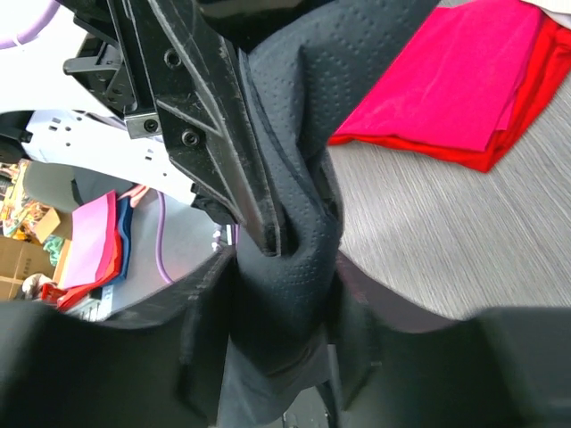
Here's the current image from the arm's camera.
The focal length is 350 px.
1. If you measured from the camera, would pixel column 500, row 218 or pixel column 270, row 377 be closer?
pixel column 270, row 377
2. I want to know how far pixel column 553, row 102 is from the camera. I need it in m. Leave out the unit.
0.378
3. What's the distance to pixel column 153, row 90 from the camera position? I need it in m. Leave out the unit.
0.128
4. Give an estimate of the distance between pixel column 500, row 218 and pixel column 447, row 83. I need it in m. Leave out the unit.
0.183
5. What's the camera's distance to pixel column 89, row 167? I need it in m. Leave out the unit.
0.410
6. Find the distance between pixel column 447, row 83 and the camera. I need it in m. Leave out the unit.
0.432
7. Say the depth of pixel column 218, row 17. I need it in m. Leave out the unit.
0.088
